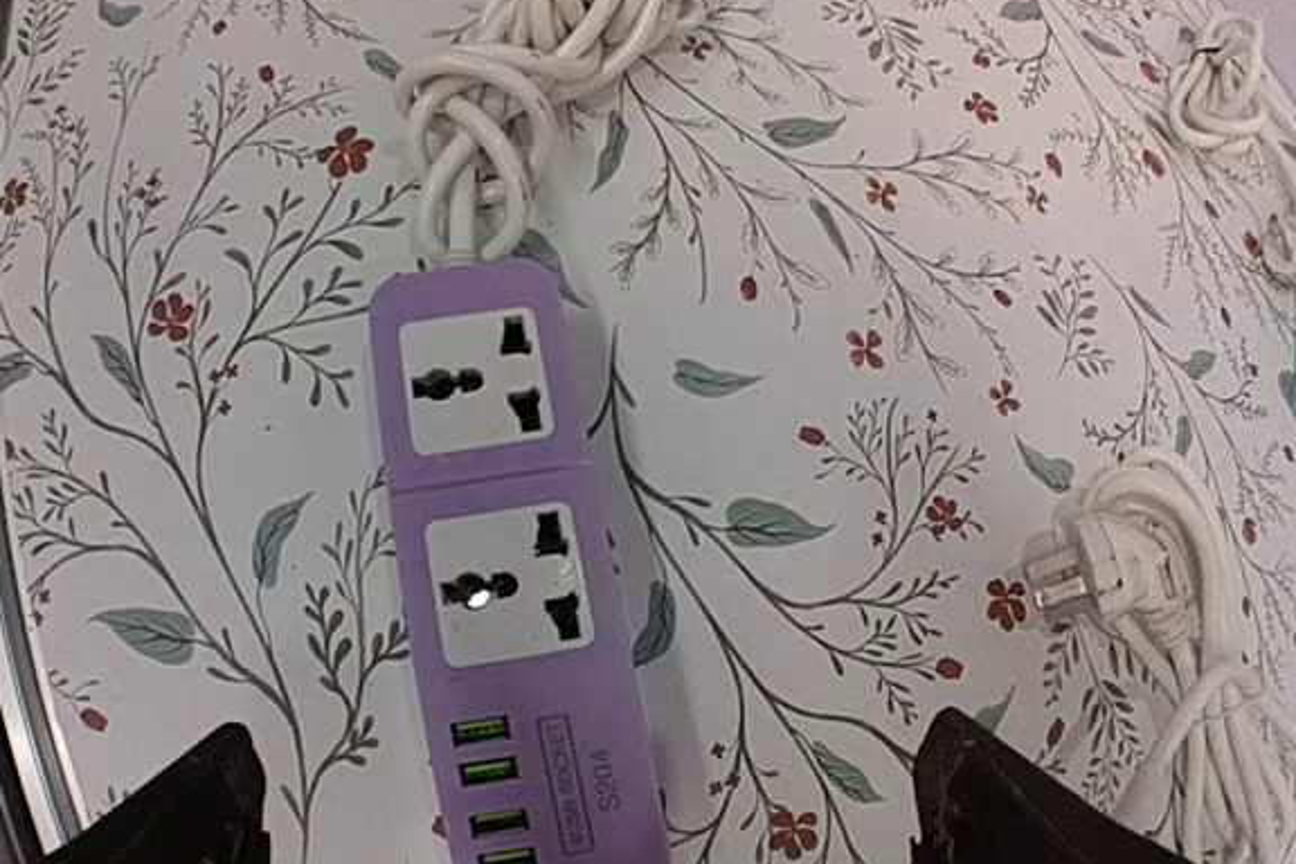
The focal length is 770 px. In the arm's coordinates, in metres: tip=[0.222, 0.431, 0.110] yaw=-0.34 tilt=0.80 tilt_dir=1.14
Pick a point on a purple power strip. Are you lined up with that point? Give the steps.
Purple power strip: pixel (498, 628)
Going straight down, the gripper lands at: (558, 727)
Gap right in the image ≈ -0.012 m
Gap up in the image ≈ 0.022 m
Image right, in the arm's axes = (cos(yaw), sin(yaw)) = (cos(-0.34), sin(-0.34)) = (0.943, -0.333)
Image up, in the arm's axes = (-sin(yaw), cos(yaw)) = (0.333, 0.943)
Move = gap right * image right + gap up * image up = -0.012 * (0.943, -0.333) + 0.022 * (0.333, 0.943) = (-0.004, 0.025) m
New position = tip + move = (0.222, 0.431) + (-0.004, 0.025) = (0.218, 0.456) m
Length of the move = sqrt((-0.004)^2 + 0.025^2) = 0.025 m
Lined up (within 0.02 m)? 0.025 >= 0.02, so no
